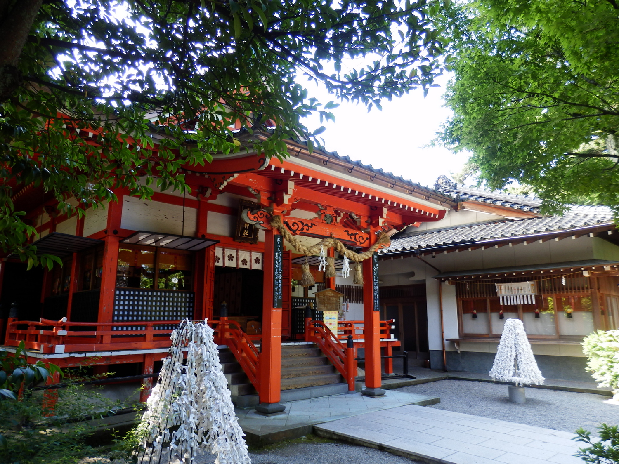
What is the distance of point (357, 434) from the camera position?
579 centimetres

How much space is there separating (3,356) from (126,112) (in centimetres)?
240

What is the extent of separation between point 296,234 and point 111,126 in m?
4.23

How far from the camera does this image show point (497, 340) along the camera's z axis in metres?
11.7

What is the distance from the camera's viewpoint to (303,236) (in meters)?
10.9

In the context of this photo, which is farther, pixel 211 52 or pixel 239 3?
pixel 211 52

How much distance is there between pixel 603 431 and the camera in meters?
2.99

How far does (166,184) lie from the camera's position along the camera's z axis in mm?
4293

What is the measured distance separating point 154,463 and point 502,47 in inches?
201

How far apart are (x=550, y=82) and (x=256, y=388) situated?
603cm

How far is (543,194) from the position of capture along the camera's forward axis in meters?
4.43

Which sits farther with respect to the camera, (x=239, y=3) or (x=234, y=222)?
(x=234, y=222)

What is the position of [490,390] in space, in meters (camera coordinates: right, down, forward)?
(4.36, 3.81, 9.95)

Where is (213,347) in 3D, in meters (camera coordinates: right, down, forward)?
(-0.89, 1.08, 3.86)

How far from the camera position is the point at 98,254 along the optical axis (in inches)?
313

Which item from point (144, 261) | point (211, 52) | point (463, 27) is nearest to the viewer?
point (211, 52)

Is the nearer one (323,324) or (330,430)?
(330,430)

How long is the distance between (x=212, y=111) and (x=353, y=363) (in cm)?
647

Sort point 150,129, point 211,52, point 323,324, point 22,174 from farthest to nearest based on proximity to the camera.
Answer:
point 323,324 > point 150,129 > point 211,52 > point 22,174

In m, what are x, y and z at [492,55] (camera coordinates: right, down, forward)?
(1.86, -1.79, 4.21)

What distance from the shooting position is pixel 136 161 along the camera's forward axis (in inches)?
155

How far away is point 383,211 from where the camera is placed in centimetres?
881

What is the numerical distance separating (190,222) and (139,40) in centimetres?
513
